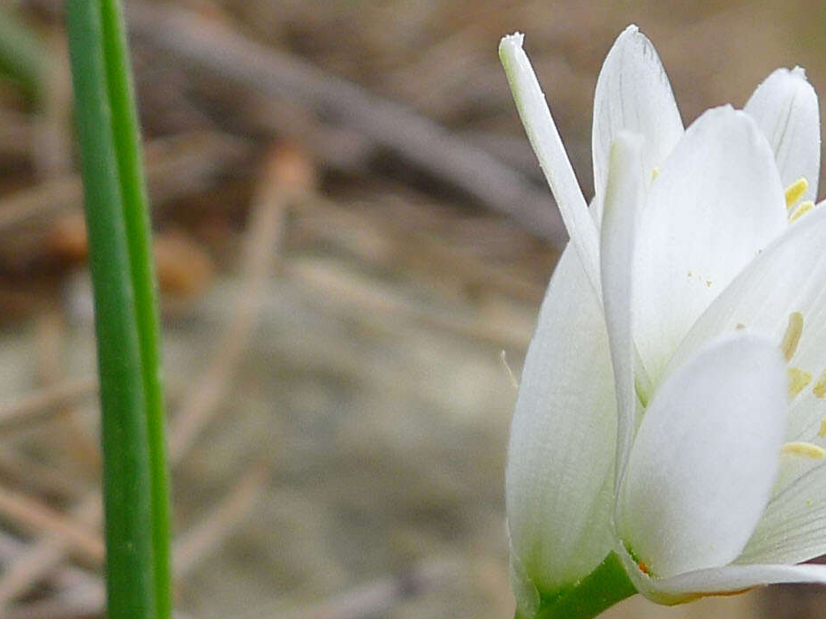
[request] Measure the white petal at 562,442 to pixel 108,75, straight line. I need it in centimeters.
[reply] The 3D distance between the white petal at 562,442 and pixel 108,75 comes to 3.1 cm.
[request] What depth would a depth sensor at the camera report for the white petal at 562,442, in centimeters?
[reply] Along the camera's viewing axis, the white petal at 562,442 is 8.8 cm out.
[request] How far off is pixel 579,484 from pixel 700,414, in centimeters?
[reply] Straight-line distance, pixel 700,414 to pixel 579,484: 0.8 cm.
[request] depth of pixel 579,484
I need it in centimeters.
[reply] From the look of it, pixel 579,484 is 8.8 cm from the camera.
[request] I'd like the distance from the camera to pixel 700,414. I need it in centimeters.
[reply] Pixel 700,414 lies at roughly 8.3 cm from the camera.
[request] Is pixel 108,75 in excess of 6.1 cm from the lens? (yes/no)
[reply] yes
